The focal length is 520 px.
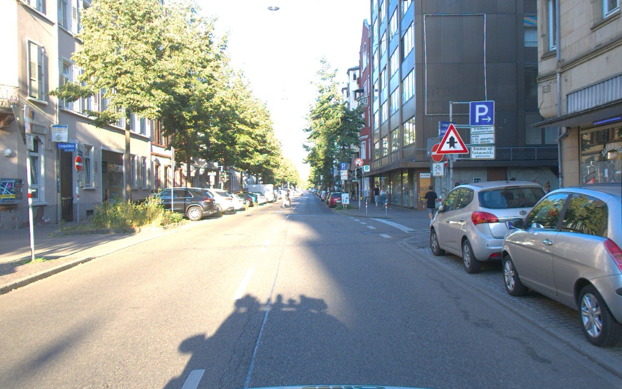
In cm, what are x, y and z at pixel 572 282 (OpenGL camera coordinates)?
(277, -94, -564)

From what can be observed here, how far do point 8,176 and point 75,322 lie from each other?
62.7 ft

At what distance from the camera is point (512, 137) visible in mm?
34890

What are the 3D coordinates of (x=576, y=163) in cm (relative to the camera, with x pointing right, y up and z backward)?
(704, 71, -1413)

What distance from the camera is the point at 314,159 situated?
6835 cm

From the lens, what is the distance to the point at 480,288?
8304 millimetres

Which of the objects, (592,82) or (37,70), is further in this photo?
(37,70)

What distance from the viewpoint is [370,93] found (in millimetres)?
60280

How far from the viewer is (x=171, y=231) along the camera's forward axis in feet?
66.1

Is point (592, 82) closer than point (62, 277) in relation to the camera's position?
No

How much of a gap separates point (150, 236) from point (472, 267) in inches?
481

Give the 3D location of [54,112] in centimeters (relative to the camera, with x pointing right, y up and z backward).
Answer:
(-1295, 374, -2595)

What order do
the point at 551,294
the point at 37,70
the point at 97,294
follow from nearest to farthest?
1. the point at 551,294
2. the point at 97,294
3. the point at 37,70

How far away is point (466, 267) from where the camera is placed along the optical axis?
33.7ft

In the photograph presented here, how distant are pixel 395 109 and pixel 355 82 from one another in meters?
30.1

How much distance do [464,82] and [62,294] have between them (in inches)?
1235

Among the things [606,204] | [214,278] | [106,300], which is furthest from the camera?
[214,278]

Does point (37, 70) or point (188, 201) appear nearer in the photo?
point (37, 70)

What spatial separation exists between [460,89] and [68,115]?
2396cm

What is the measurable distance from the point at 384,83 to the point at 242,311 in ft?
149

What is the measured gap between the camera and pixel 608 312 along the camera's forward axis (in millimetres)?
4995

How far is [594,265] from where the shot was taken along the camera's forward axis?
17.1 feet

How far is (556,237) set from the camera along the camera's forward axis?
614 cm
